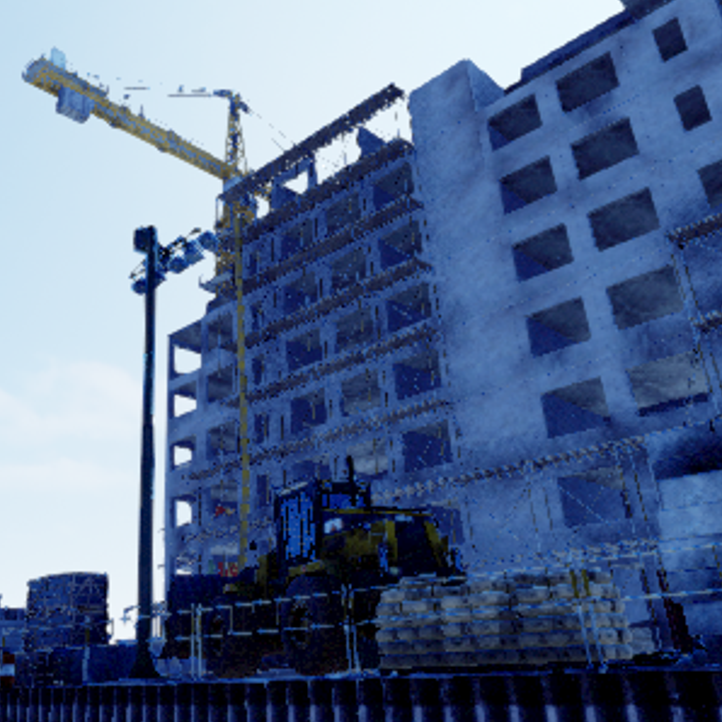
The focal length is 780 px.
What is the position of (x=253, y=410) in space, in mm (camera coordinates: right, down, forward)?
(-7266, 3198, 50439)

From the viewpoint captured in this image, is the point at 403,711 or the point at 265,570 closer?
the point at 403,711

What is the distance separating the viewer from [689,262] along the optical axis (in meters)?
35.3

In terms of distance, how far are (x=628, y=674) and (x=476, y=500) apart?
29337 mm

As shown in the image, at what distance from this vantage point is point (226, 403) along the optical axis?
163ft

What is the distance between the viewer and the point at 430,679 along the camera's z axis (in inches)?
456

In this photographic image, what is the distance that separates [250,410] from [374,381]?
28.2 feet

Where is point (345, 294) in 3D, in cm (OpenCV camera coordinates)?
(-115, -398, 4588)

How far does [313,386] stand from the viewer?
47.5 meters

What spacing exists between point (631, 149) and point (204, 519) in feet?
110

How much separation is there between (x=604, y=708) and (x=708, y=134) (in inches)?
1258

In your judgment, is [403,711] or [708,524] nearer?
[708,524]

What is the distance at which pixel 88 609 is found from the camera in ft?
64.6

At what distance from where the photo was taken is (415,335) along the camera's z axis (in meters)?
42.3

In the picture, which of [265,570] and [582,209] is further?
[582,209]

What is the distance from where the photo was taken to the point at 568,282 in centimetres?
3859

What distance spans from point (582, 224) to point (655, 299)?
5376 millimetres

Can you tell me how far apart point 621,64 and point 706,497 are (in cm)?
3421

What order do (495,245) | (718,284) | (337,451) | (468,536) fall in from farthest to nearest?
(337,451)
(495,245)
(468,536)
(718,284)

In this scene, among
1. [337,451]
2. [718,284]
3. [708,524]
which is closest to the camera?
[708,524]

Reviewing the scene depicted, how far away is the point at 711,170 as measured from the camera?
37.5m

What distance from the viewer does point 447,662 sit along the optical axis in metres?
12.8

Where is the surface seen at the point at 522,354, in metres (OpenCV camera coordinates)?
(7.53, -0.37, 39.22)
